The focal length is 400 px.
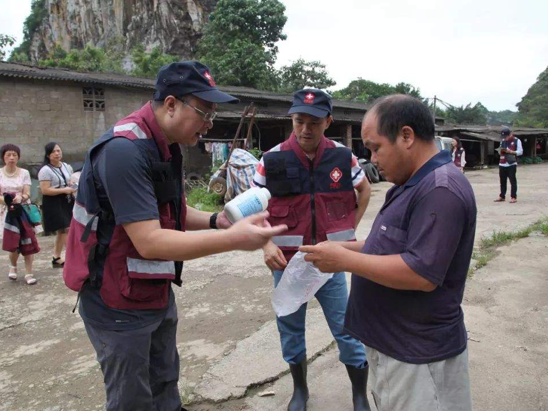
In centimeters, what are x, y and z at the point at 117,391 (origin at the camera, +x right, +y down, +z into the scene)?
(-63, 75, 162)

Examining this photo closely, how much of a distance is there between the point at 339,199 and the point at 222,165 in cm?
844

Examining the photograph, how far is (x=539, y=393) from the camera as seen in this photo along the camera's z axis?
241 centimetres

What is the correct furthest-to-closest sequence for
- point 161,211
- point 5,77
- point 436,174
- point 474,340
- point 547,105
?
point 547,105 → point 5,77 → point 474,340 → point 161,211 → point 436,174

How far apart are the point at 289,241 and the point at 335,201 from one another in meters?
0.37

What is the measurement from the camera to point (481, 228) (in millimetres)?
6828

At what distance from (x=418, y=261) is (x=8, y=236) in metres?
5.18

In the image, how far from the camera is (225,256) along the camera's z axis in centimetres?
573

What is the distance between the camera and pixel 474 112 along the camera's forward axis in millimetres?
45198

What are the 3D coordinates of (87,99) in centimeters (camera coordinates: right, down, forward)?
(-622, -352, 1332)

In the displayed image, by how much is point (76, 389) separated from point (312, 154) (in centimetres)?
222

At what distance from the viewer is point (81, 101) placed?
520 inches

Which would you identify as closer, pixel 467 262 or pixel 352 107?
pixel 467 262

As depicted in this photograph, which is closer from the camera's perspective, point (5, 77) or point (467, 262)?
point (467, 262)

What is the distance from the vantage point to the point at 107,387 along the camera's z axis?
1641 mm

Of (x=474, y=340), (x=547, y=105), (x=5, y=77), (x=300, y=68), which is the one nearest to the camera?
(x=474, y=340)

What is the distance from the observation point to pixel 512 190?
9.27 metres

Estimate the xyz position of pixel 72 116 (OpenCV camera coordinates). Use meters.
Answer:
(-6.57, -2.92, 13.06)

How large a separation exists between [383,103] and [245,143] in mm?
9982

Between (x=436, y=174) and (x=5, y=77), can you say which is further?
(x=5, y=77)

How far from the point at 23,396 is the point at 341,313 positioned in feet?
7.14

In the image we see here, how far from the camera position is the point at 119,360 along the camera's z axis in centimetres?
160

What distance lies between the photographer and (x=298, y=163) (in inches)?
94.3
